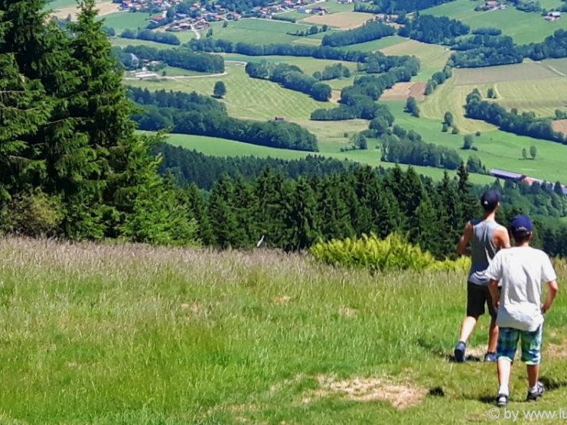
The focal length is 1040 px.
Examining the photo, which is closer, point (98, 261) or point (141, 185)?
point (98, 261)

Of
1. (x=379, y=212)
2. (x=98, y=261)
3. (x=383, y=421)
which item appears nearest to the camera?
(x=383, y=421)

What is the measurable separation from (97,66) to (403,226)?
4665 cm

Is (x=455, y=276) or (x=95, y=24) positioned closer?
(x=455, y=276)

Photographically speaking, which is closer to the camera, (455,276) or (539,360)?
(539,360)

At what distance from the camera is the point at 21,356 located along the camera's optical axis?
1038 cm

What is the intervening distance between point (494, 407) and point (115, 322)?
447 cm

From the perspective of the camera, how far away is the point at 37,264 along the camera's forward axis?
14.5 metres

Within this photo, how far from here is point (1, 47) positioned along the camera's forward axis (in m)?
30.0

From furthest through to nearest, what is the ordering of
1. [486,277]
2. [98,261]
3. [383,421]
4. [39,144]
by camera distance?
[39,144], [98,261], [486,277], [383,421]

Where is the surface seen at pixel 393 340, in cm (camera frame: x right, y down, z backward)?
(127, 148, -1201)

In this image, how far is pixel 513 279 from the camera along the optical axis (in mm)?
9294

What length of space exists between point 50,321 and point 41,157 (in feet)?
64.6

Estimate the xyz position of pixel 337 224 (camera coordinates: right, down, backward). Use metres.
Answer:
(3.77, 0.84, -73.28)

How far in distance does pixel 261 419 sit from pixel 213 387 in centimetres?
92

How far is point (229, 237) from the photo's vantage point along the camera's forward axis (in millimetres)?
71688

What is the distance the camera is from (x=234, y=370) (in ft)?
34.2

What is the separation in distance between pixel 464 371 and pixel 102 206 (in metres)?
23.2

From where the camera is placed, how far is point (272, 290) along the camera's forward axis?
14397mm

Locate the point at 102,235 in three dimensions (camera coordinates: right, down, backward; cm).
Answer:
(-554, 72, -3237)

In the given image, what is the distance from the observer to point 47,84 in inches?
1242

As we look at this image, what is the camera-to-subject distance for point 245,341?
11322 mm

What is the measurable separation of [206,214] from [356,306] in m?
60.4
